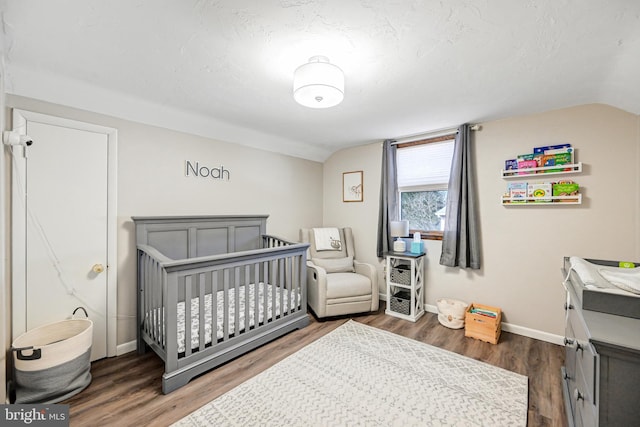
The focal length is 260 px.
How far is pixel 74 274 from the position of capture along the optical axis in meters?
2.04

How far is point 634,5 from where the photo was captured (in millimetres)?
1158

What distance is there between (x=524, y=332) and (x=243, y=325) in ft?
9.03

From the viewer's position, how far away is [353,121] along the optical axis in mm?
2799

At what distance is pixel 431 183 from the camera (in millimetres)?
3242

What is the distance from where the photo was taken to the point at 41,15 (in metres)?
1.25

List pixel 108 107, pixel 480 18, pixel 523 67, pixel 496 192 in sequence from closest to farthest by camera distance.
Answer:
pixel 480 18 < pixel 523 67 < pixel 108 107 < pixel 496 192

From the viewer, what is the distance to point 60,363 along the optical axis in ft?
5.46

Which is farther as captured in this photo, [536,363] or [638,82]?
[536,363]

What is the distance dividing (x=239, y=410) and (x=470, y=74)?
268 cm

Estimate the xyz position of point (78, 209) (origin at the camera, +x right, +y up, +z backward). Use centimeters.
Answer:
(-190, 3, -204)

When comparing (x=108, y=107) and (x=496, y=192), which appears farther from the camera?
(x=496, y=192)

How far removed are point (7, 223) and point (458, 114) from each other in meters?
3.72

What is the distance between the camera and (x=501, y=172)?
270 cm

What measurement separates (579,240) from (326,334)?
2.49 meters

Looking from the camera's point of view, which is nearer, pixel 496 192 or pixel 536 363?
pixel 536 363

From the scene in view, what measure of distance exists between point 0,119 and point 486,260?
3.95m

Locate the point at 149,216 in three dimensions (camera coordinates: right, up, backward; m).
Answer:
(-1.52, -0.03, -2.32)

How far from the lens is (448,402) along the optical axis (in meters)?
1.68

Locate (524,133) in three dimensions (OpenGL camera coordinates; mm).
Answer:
(2028, 793, -2570)

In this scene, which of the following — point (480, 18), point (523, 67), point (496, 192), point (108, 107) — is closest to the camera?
point (480, 18)

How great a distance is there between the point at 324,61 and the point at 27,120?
2136 mm

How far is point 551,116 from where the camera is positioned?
2436mm
